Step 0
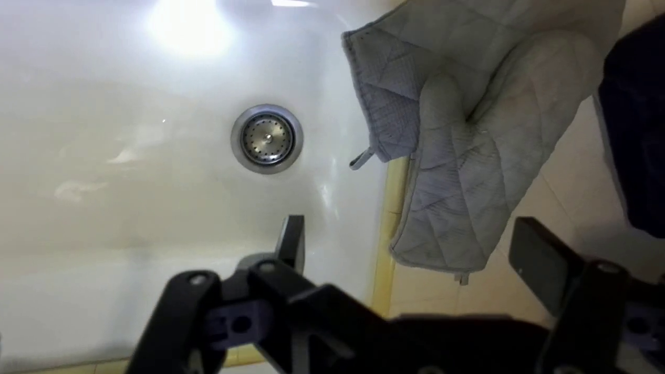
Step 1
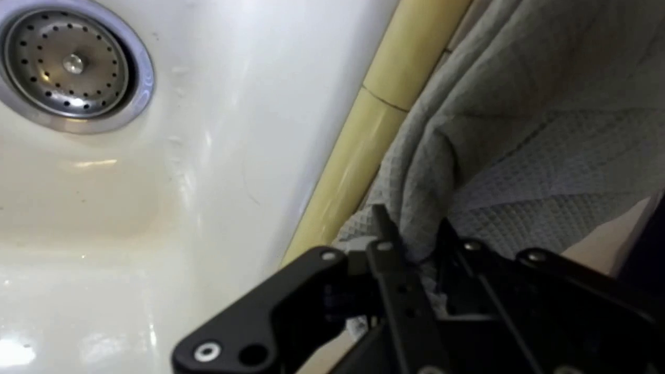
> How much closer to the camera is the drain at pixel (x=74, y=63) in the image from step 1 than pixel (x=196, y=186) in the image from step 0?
31.0 centimeters
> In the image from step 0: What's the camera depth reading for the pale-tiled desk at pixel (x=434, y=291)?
55.8 centimeters
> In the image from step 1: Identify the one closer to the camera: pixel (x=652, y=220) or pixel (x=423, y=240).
pixel (x=423, y=240)
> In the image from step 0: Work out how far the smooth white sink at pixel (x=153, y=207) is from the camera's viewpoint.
60.1 centimeters
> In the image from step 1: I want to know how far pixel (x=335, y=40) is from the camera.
19.4 centimeters
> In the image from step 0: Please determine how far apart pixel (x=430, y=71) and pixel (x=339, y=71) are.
20.9 centimeters
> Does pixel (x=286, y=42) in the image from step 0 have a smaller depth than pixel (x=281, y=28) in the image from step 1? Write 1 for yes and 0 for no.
0
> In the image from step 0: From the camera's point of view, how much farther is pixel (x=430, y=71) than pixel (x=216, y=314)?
28.7 centimeters
